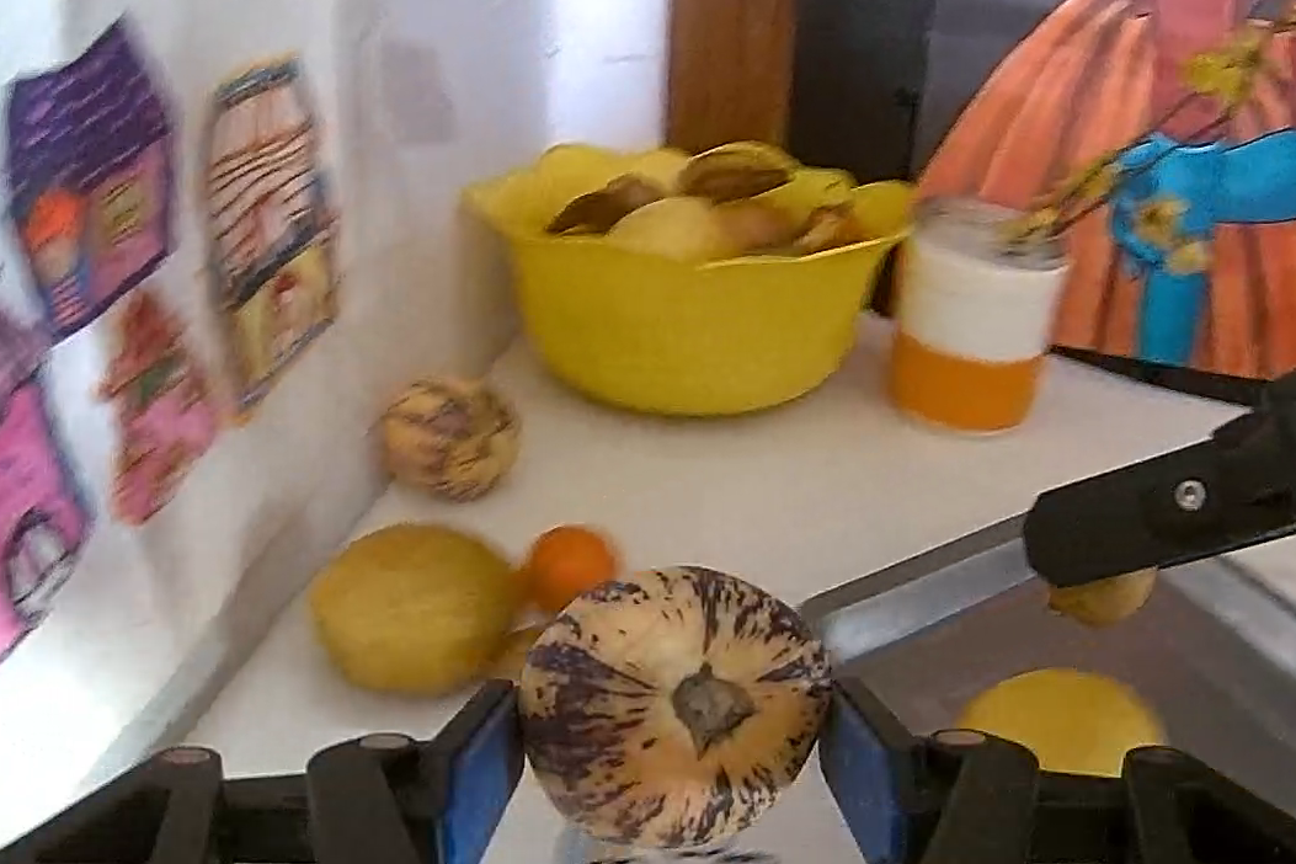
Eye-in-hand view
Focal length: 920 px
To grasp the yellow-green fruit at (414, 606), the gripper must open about 6.3 cm.
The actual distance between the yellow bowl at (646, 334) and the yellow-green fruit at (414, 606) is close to 18.4 cm.
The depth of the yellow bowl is 39.4 cm.
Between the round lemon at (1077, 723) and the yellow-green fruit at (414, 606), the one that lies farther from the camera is the yellow-green fruit.
